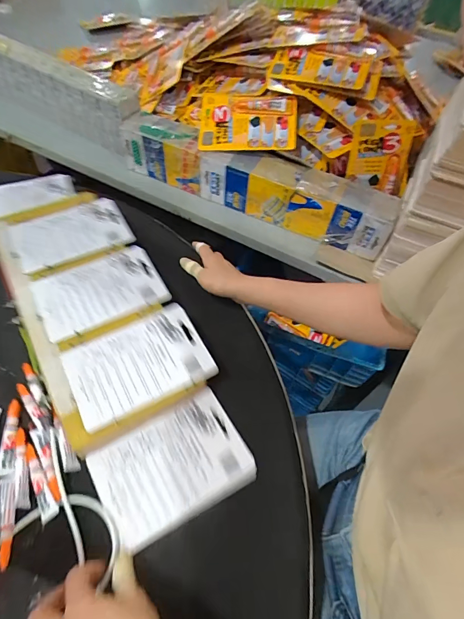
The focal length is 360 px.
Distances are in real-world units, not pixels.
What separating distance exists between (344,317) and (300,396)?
78.2cm

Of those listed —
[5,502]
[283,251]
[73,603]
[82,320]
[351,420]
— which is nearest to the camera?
[73,603]

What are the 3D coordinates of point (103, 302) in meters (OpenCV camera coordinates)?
(-0.179, -0.010, 0.502)

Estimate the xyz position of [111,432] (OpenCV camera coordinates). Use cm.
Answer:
(-13.6, 13.8, 40.7)

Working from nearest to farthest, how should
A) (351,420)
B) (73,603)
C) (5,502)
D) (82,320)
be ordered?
1. (73,603)
2. (5,502)
3. (82,320)
4. (351,420)

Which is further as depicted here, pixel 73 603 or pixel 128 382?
pixel 128 382

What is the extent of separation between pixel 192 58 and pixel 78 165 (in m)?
0.370

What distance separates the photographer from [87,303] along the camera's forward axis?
497mm

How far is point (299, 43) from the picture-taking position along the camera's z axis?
71.5cm

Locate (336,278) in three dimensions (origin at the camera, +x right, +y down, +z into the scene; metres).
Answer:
(0.176, -0.053, 0.613)

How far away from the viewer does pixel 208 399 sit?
1.496 ft

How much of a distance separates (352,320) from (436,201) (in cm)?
20.4

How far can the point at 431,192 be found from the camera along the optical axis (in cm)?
48.0

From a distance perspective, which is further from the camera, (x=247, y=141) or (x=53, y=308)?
(x=247, y=141)

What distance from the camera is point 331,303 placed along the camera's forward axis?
1.493ft

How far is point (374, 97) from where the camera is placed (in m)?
0.675

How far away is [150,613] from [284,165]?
624mm

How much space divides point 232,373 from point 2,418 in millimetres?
283

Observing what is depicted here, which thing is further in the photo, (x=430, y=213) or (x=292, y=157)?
(x=292, y=157)

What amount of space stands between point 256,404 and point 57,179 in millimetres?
583

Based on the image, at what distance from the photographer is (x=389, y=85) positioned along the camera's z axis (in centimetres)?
72.5

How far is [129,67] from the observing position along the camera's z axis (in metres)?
0.974

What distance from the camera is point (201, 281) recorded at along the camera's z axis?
53.1 cm
